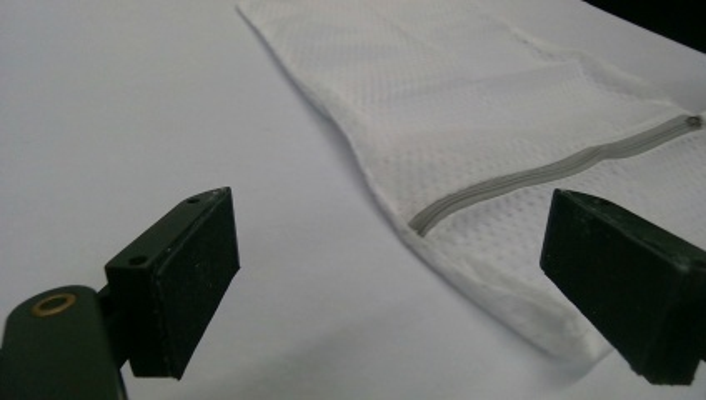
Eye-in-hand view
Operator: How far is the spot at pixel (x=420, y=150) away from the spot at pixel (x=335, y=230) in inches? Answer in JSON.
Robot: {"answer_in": 3.4}
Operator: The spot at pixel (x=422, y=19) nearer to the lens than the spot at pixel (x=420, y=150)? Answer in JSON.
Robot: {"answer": false}
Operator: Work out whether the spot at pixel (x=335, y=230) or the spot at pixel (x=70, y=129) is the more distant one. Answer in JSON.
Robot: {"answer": "spot at pixel (x=70, y=129)"}
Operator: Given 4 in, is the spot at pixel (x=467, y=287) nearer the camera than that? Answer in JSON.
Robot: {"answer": false}
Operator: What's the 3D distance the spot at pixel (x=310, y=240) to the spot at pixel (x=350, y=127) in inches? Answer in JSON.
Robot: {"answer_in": 3.8}
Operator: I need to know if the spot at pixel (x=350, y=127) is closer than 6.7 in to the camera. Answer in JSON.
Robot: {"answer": false}
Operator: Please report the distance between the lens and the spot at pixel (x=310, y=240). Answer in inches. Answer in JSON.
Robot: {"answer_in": 7.0}
